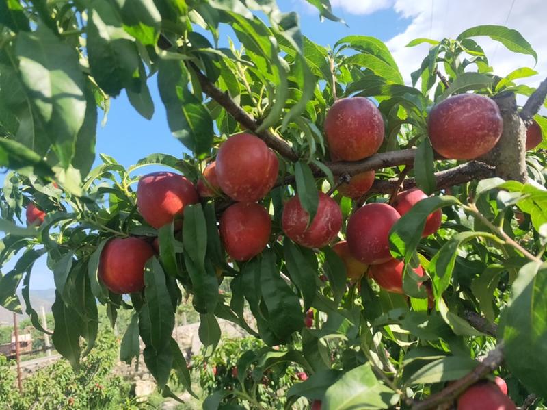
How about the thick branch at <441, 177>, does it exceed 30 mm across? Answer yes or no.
no

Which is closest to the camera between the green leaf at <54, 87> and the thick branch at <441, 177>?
The green leaf is the nearer one.

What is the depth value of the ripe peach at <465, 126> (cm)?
That's 66.7 cm.

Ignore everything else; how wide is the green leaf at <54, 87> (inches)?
My estimate is 1.5 in.

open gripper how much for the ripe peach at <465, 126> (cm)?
It measures about 7.2 cm.

